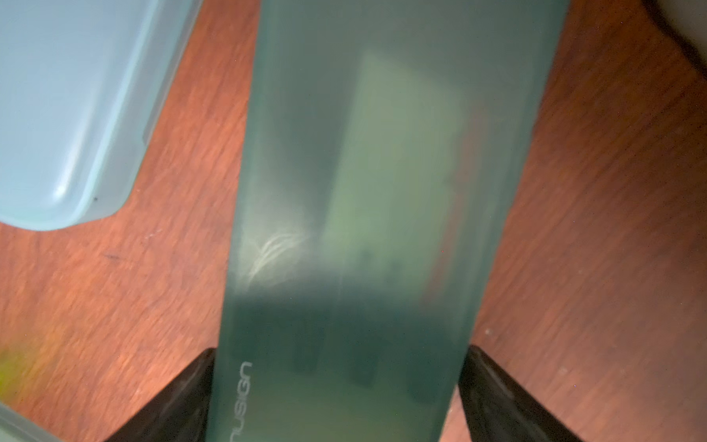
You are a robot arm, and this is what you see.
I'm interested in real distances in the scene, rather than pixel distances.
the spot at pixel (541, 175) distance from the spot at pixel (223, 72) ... 11 cm
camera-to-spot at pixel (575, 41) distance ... 8 cm
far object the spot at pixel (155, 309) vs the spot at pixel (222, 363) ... the spot at pixel (155, 309)
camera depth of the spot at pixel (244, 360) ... 7 cm
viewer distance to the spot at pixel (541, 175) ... 9 cm
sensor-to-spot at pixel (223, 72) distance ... 8 cm
